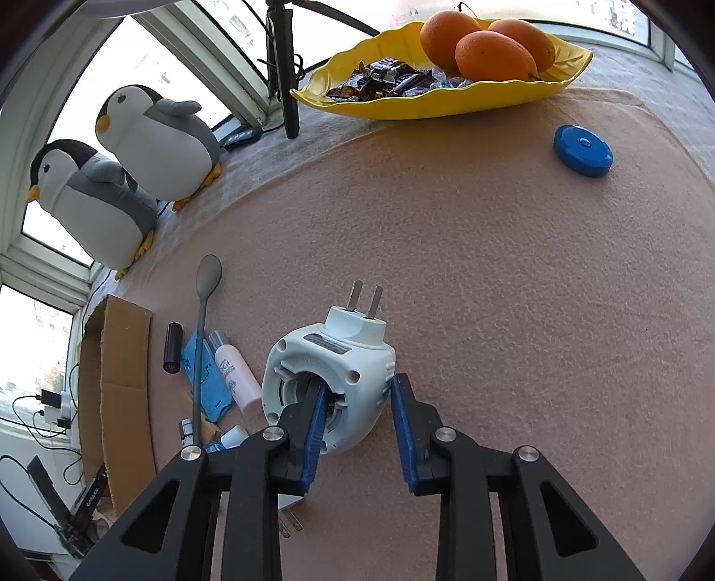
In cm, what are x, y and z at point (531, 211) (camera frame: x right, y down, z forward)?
(10.8, -6.3, 14.1)

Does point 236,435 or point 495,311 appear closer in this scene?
point 495,311

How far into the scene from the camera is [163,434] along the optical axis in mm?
209

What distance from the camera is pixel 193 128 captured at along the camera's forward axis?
0.809 ft

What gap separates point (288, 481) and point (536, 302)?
0.142 metres

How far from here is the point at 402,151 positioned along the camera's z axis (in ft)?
0.632

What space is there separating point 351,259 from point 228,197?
196mm

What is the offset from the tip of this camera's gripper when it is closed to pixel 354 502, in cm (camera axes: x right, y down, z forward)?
(-0.4, 7.4, 0.3)

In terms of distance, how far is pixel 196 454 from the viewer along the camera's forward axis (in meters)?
0.064

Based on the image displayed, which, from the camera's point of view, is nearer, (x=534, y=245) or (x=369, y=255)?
(x=534, y=245)

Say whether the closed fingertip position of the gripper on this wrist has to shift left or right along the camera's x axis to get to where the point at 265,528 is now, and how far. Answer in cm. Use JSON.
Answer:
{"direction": "left", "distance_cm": 2.1}

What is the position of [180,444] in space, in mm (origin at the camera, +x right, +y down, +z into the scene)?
(-165, 124, 195)

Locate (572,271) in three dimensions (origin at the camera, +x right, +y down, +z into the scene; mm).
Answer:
(122, -22, 123)

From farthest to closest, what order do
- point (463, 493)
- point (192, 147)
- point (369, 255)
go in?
point (192, 147)
point (369, 255)
point (463, 493)

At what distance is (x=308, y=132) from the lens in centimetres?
25.4

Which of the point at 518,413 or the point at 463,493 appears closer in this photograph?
the point at 463,493

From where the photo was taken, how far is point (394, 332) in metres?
0.154

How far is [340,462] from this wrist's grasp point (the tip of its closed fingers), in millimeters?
54

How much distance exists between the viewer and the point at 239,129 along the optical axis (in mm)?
319

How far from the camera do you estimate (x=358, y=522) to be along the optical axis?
0.127m

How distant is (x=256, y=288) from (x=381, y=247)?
0.336ft

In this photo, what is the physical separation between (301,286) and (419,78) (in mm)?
230

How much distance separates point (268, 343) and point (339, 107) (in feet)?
0.606

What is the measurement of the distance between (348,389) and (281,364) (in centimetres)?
3.2

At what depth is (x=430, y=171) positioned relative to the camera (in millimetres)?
177

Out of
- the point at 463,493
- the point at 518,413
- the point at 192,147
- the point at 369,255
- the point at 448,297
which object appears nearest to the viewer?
the point at 463,493

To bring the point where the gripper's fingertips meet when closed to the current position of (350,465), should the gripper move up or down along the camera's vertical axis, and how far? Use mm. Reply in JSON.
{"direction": "down", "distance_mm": 51}
